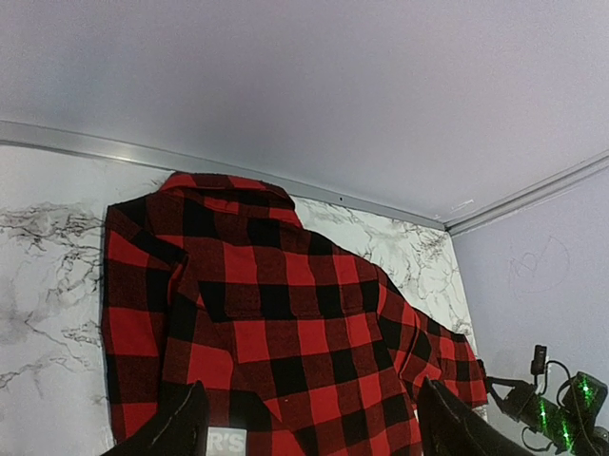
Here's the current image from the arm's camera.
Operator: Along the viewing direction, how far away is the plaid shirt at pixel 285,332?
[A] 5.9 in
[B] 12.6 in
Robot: B
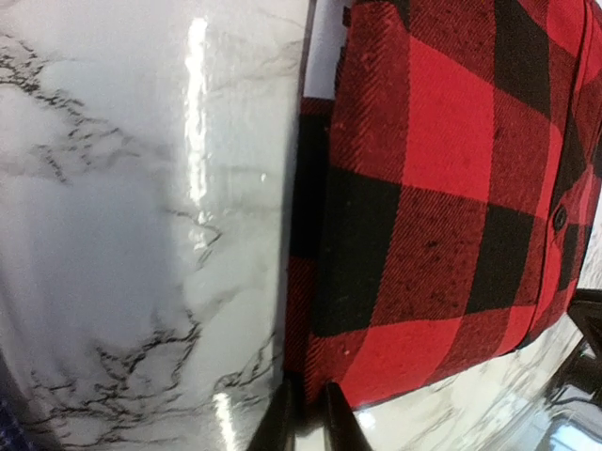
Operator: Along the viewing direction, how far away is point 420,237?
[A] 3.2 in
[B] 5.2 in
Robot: A
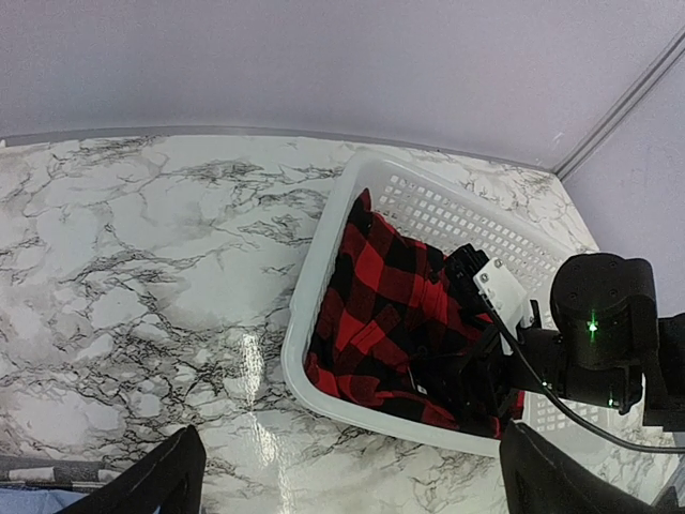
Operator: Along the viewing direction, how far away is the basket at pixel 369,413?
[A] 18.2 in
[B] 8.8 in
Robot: B
